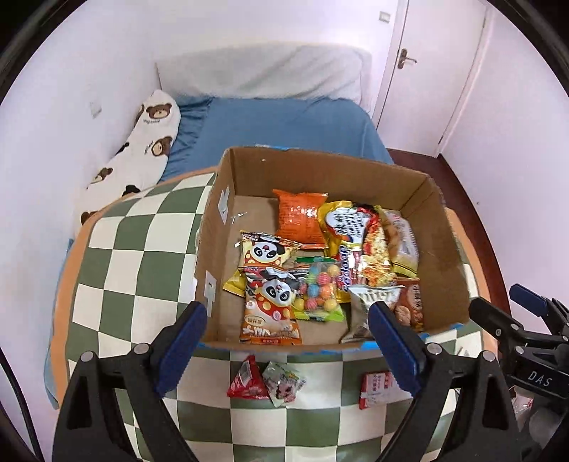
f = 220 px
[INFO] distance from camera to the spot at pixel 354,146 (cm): 100
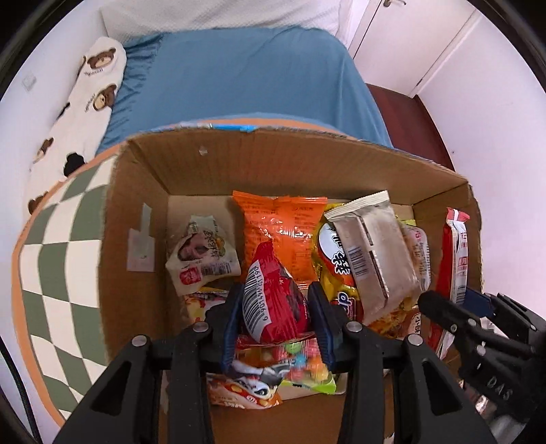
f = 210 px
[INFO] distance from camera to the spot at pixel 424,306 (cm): 12
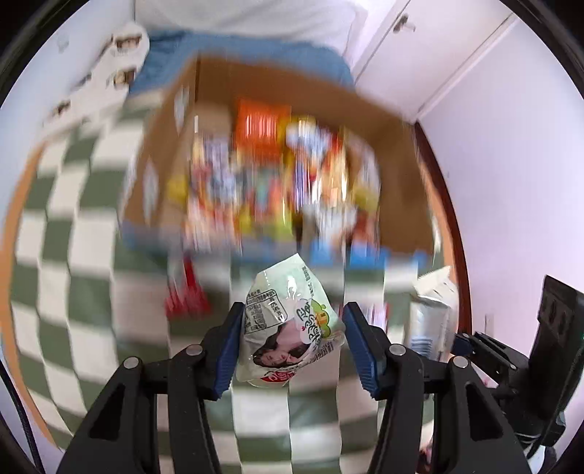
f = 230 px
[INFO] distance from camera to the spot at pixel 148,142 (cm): 16
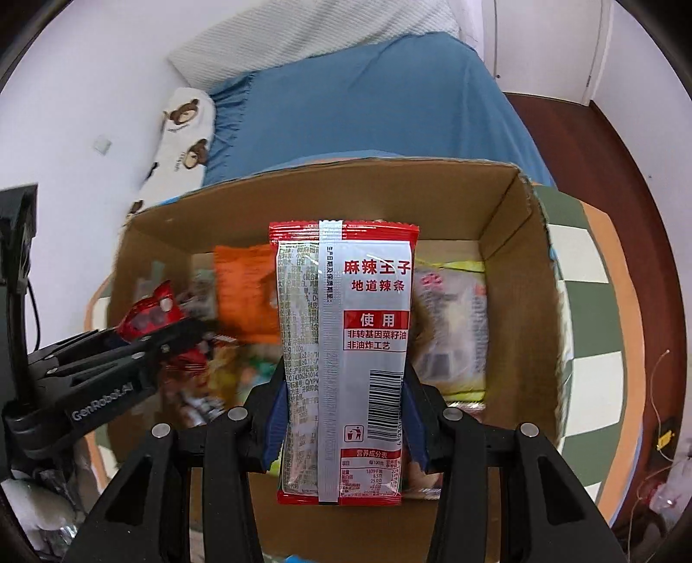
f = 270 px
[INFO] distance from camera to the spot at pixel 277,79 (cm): 93
